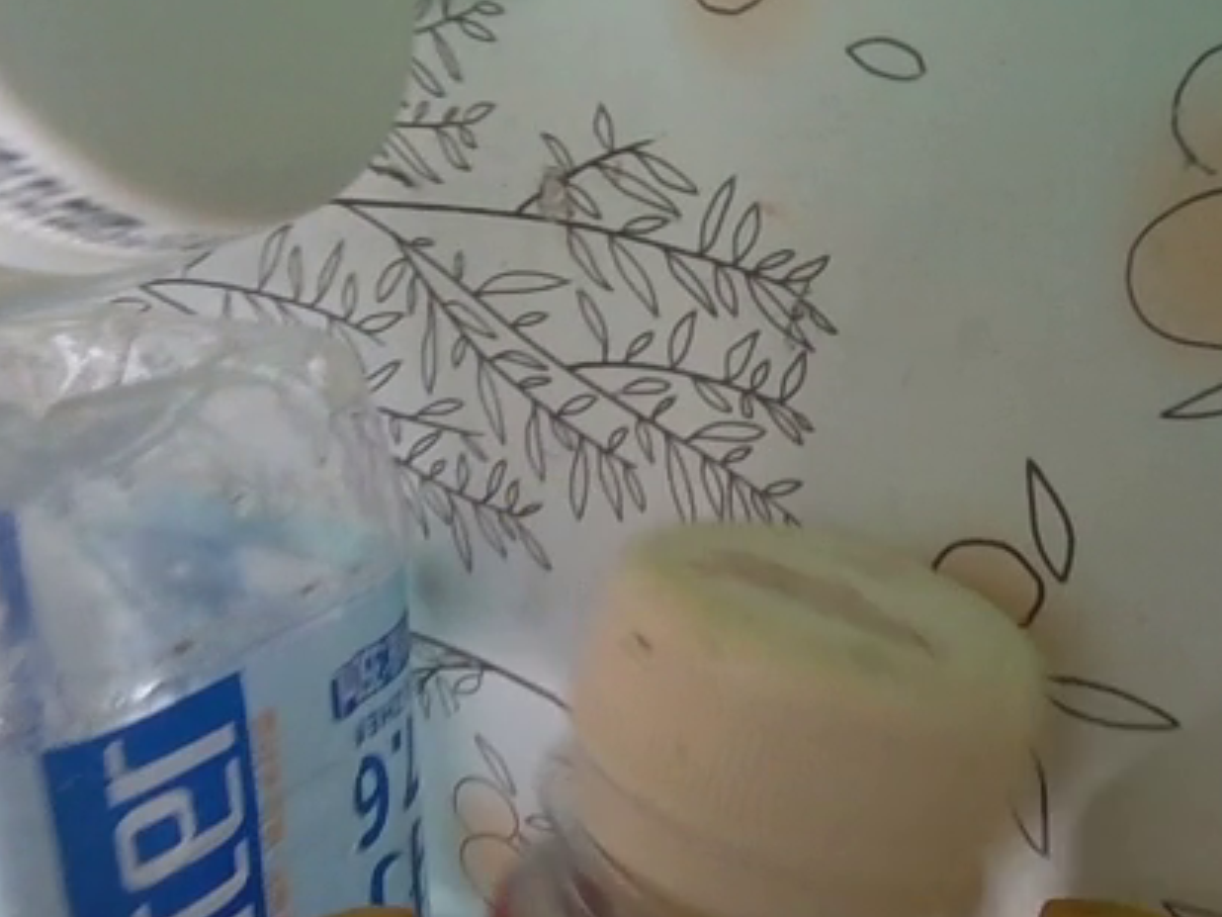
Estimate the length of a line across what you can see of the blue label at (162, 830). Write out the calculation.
Actual size ~ 1.4 cm
Opposite edges: (61, 850), (257, 813)
Apparent size = sqrt((257 - 61)**2 + (850 - 813)**2) = 199 px
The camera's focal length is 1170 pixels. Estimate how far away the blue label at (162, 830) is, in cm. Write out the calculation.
Distance from the camera = focal length * actual size / apparent size = 1170 * 1.4 / 199 = 8.2 cm
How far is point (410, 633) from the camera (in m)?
0.12
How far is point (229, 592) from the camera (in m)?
0.09
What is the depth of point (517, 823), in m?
0.12
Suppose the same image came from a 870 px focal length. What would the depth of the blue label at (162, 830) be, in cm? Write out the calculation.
Distance from the camera = focal length * actual size / apparent size = 870 * 1.4 / 199 = 6.1 cm
